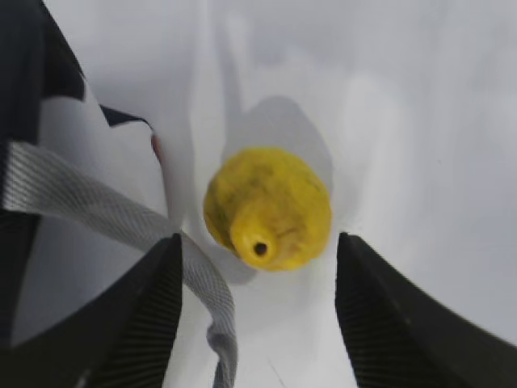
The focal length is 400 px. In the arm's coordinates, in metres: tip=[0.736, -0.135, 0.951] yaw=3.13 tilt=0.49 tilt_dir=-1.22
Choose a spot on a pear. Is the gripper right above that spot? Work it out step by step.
Pear: at (268, 209)
Where the gripper would land: (278, 239)
Offset right in the image ≈ -0.006 m
Offset up in the image ≈ 0.014 m
Image right, in the arm's axes = (cos(yaw), sin(yaw)) = (cos(3.13), sin(3.13)) = (-1.000, 0.012)
Image up, in the arm's axes = (-sin(yaw), cos(yaw)) = (-0.012, -1.000)
Move = offset right × image right + offset up × image up = -0.006 × (-1.000, 0.012) + 0.014 × (-0.012, -1.000) = (0.006, -0.014) m
Target = tip + move = (0.736, -0.135) + (0.006, -0.014) = (0.742, -0.149) m
Distance to move = √(0.006² + (-0.014)²) = 0.015 m
Lined up (within 0.02 m)? 0.015 < 0.02, so yes
